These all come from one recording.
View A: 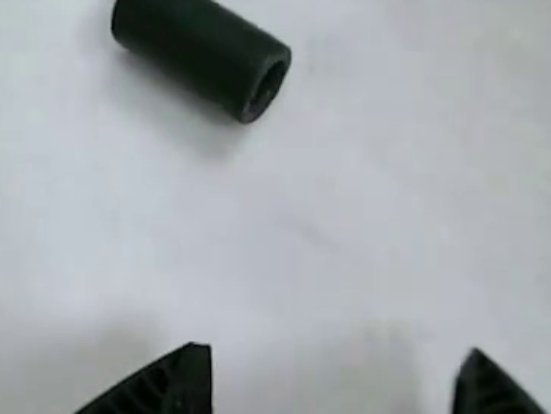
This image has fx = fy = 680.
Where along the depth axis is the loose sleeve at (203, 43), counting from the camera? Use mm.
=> Approx. 136 mm.
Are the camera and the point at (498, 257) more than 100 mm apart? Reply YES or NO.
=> YES.
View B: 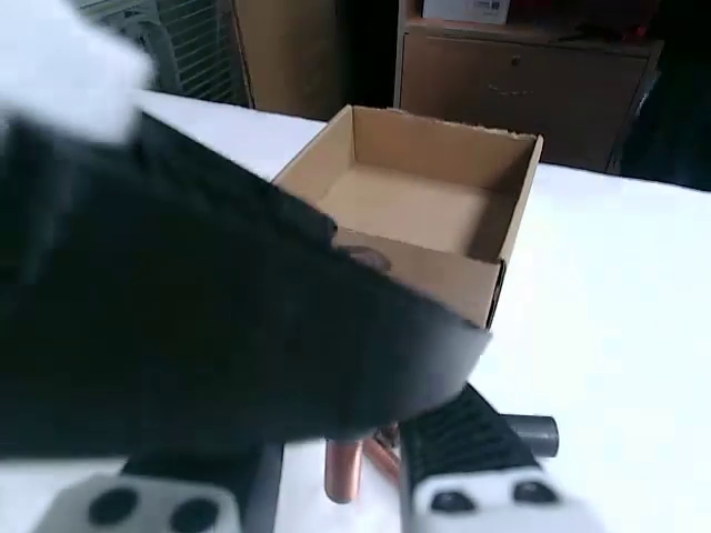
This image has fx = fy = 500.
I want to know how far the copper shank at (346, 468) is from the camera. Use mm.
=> Approx. 143 mm.
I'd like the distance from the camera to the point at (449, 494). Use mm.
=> Approx. 77 mm.
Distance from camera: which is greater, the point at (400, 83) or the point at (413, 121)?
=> The point at (400, 83).
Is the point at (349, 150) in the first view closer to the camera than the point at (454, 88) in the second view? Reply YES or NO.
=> YES.
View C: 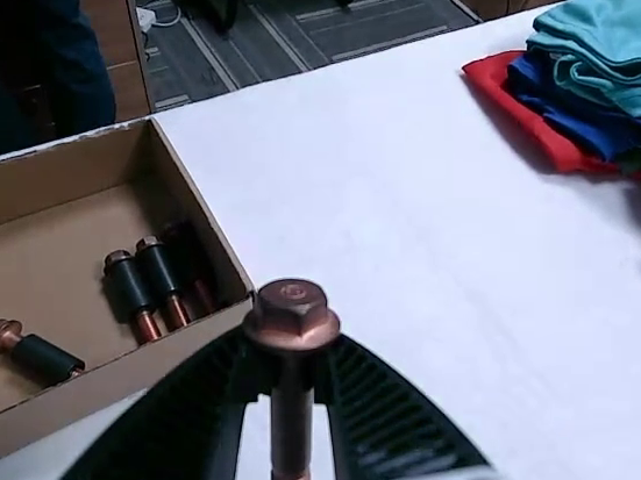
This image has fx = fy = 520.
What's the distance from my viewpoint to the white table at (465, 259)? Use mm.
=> Approx. 366 mm.
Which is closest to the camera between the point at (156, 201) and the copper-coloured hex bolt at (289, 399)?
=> The copper-coloured hex bolt at (289, 399).
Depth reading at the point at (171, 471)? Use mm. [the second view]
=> Approx. 82 mm.
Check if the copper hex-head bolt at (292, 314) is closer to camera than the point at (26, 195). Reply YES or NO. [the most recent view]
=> YES.
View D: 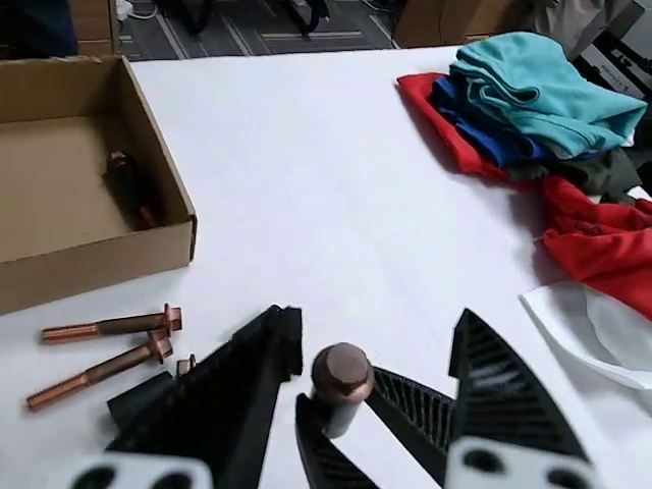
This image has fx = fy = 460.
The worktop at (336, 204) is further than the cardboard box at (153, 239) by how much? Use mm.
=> Approx. 114 mm.
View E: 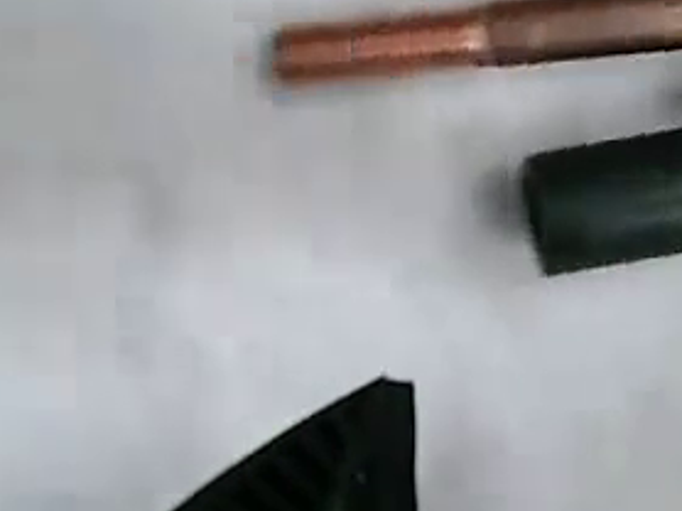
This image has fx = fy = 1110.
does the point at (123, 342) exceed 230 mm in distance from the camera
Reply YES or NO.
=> NO.
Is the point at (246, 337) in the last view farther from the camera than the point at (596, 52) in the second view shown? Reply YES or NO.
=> NO.
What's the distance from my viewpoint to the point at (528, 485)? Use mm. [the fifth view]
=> Approx. 176 mm.
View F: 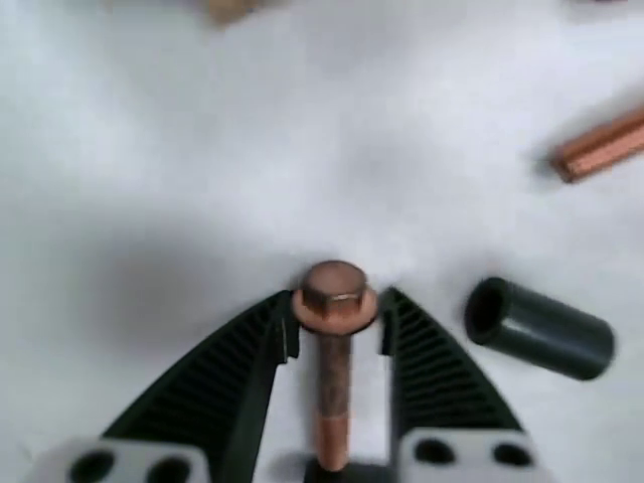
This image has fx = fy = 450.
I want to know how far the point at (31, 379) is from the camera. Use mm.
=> Approx. 125 mm.
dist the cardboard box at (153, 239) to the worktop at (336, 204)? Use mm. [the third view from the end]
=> Approx. 161 mm.
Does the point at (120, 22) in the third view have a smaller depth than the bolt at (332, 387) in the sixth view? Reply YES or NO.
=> NO.
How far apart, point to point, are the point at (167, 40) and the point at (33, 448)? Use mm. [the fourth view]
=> Approx. 1575 mm.
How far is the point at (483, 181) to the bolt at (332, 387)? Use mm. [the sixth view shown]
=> Approx. 63 mm.
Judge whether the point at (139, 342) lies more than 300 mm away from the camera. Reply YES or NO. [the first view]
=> NO.
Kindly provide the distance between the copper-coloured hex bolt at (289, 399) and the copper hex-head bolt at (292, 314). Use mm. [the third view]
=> Approx. 22 mm.
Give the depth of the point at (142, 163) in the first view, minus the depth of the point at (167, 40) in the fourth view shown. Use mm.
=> -1396 mm.
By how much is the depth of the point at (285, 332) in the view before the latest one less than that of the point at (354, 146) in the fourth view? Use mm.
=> 257 mm.
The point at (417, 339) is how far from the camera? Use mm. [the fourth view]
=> Approx. 333 mm.
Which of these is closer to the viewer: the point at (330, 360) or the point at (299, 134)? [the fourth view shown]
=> The point at (330, 360).
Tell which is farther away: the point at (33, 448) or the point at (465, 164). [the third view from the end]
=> The point at (465, 164).
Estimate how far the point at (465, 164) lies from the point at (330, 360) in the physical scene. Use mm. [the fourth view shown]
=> Approx. 335 mm.
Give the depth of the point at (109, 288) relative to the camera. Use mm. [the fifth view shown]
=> Approx. 172 mm.
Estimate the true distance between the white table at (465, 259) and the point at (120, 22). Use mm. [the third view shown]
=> Approx. 977 mm.
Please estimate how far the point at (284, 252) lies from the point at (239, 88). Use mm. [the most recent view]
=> Approx. 38 mm.
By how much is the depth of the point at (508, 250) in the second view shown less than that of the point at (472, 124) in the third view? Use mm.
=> 180 mm.
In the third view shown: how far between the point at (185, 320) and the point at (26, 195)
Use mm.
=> Approx. 137 mm.
